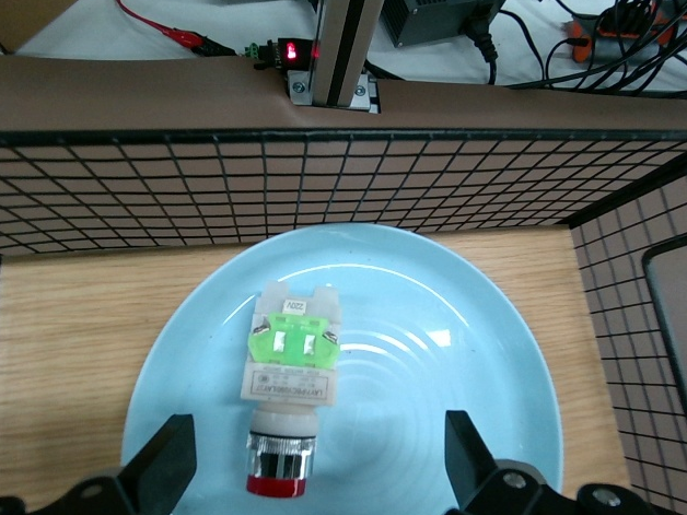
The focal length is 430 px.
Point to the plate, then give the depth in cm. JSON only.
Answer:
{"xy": [444, 344], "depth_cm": 20.7}

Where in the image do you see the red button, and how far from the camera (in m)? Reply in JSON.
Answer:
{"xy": [288, 378], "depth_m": 0.167}

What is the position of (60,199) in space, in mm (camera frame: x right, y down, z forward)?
(-99, -20, 149)

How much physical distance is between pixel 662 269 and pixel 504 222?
7.5cm

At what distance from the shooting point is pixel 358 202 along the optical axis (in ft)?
0.585

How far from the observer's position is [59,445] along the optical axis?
0.172 metres

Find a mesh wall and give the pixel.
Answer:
[324, 180]

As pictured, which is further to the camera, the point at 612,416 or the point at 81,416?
the point at 612,416

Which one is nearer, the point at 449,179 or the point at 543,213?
the point at 449,179

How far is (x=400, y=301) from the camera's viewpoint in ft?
0.685

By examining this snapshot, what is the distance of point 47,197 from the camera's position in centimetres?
14.6

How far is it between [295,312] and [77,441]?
10.3cm

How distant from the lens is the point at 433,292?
21.0 centimetres

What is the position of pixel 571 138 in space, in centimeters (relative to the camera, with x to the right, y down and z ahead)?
(7.9, -4.1, 14.4)

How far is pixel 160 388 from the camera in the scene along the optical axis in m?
0.172

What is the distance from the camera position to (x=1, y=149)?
11.4 cm

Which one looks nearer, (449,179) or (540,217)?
(449,179)

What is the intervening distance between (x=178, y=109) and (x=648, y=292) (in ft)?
1.249

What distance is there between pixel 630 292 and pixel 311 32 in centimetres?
38.4

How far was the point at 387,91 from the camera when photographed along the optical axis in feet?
1.416
